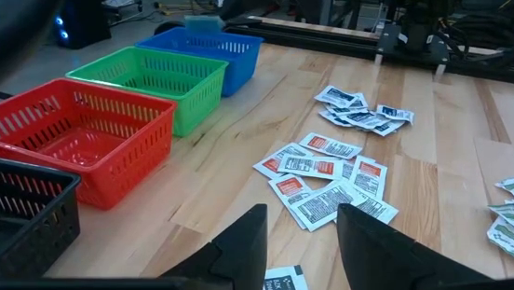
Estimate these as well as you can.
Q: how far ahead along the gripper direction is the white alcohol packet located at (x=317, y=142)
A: 23.7cm
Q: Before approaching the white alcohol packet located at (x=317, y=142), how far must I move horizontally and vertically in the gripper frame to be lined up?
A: right 3.5cm, down 3.6cm
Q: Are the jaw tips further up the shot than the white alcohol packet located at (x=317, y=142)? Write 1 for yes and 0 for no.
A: 0
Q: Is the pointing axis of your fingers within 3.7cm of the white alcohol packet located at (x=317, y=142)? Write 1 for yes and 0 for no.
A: 0
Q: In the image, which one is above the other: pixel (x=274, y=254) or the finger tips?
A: the finger tips
